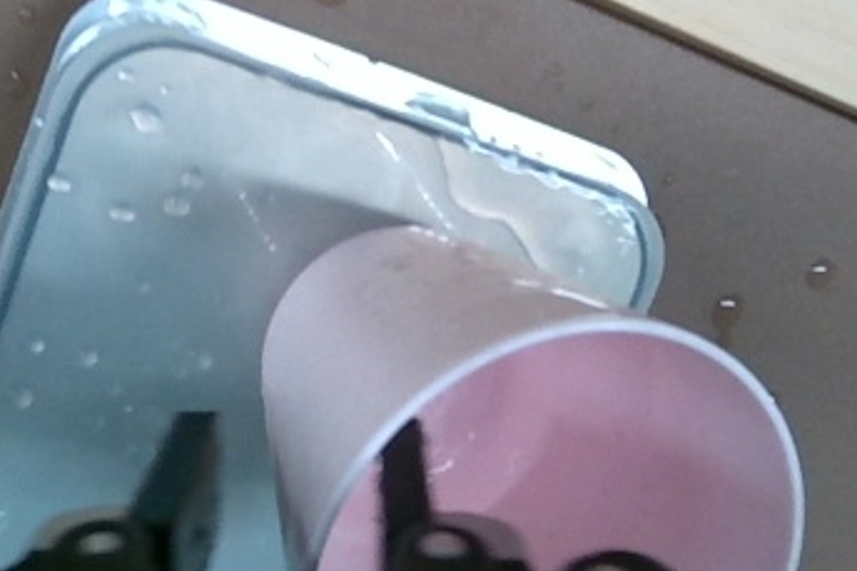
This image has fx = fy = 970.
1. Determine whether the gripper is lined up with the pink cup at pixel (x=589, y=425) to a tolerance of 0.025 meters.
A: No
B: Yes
A
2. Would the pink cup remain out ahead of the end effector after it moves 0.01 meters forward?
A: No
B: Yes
B
